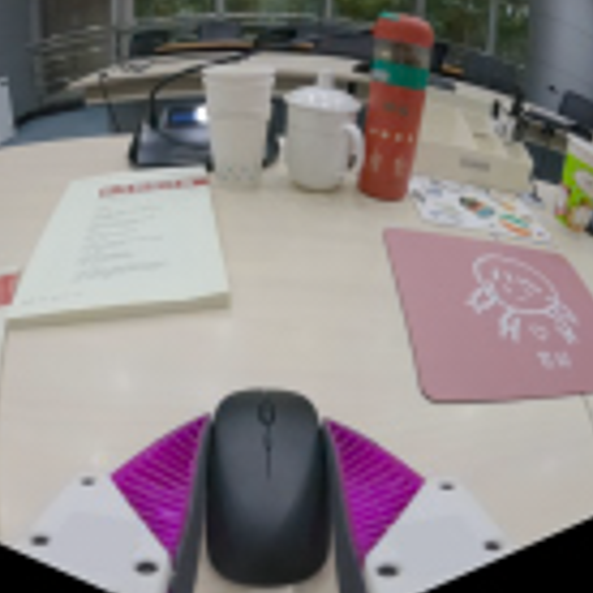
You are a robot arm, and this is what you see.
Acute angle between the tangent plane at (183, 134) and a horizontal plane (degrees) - 21°
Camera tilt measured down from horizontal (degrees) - 41°
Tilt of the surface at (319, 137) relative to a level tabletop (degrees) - 87°
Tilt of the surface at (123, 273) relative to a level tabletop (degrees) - 1°
